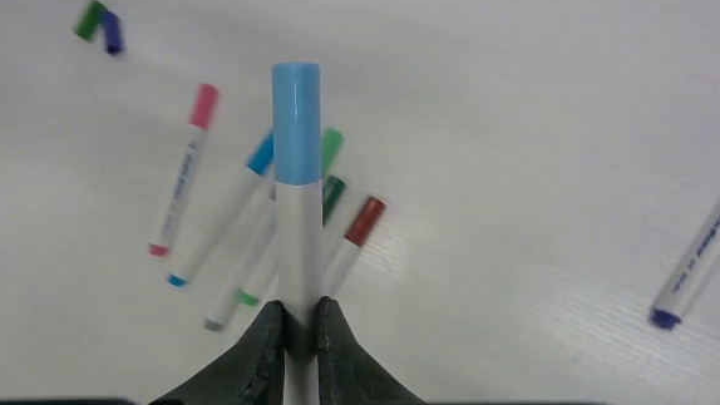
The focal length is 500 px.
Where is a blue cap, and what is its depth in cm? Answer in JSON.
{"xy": [295, 80], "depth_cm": 11.2}
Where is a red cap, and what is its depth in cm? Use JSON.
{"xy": [373, 207], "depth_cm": 29.8}
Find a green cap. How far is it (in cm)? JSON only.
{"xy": [331, 138], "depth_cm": 31.3}
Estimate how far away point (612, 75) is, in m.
0.277
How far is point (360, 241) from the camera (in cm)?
29.8
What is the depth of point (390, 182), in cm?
30.2
